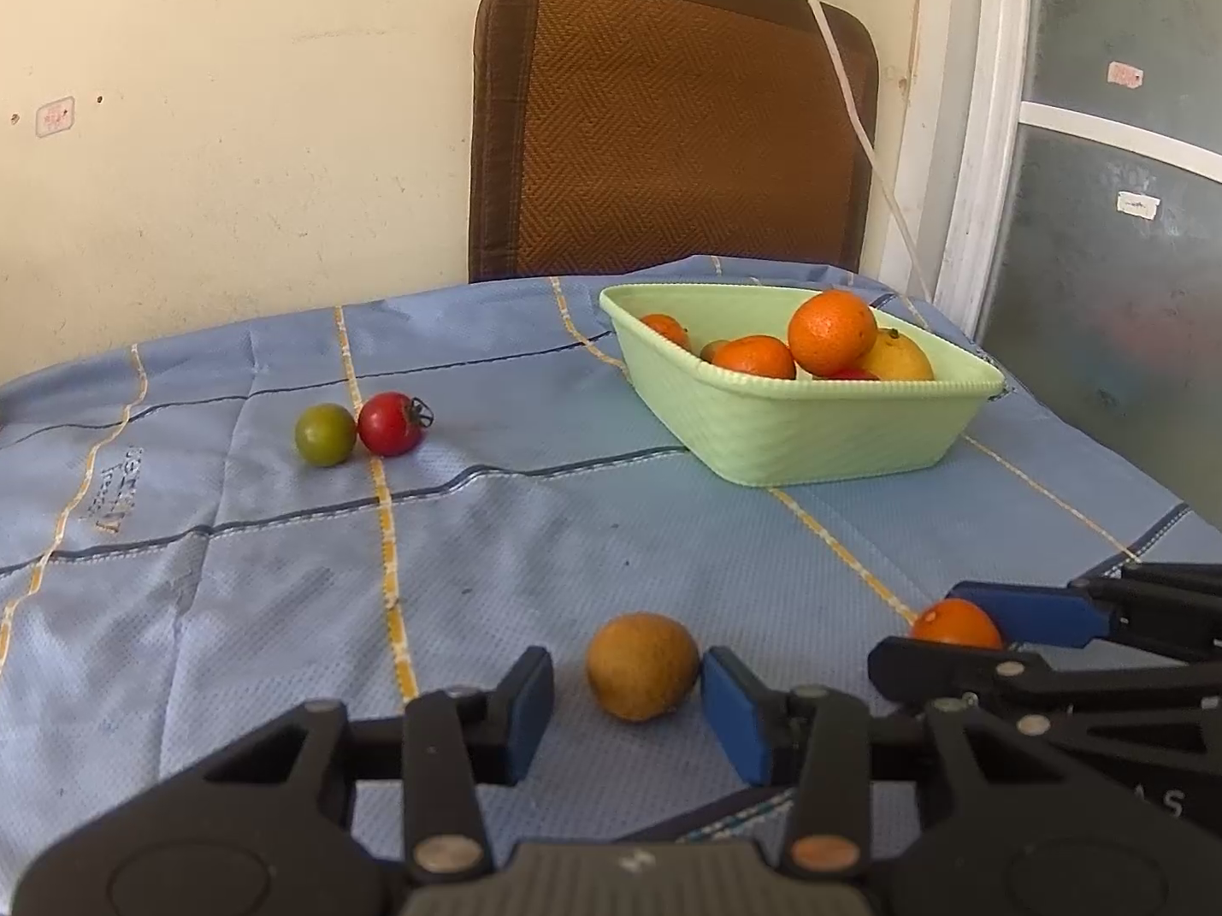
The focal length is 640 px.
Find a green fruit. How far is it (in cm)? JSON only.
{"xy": [323, 434], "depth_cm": 24.3}
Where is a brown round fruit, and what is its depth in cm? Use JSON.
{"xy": [642, 658], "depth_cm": 14.7}
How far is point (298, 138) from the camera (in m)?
0.34
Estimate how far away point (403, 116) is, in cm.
36.0
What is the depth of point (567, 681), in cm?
16.8
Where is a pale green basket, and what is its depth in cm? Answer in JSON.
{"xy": [760, 431], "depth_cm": 24.0}
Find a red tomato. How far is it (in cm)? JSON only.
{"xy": [395, 419], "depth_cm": 25.3}
